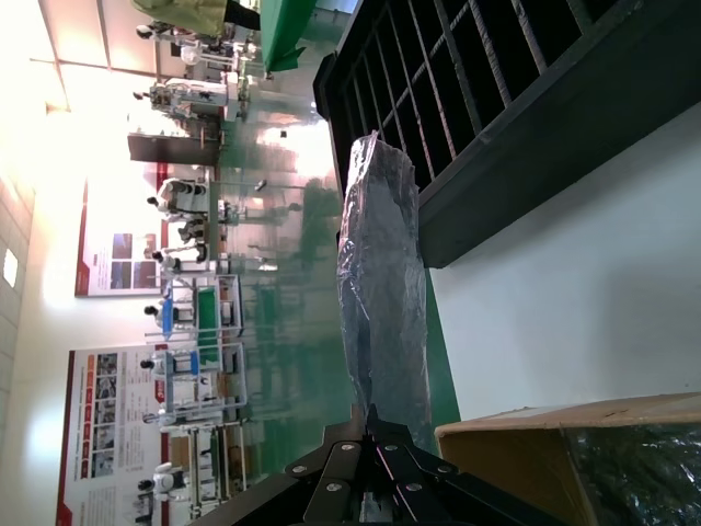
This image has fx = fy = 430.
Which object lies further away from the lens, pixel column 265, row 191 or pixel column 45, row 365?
pixel column 45, row 365
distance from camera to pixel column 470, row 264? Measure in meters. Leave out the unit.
0.58
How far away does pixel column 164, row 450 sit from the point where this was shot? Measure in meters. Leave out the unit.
6.15
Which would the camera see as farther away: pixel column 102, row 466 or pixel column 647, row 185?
pixel column 102, row 466
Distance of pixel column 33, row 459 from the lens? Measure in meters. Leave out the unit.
5.63
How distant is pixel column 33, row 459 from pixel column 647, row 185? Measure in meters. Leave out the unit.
7.38
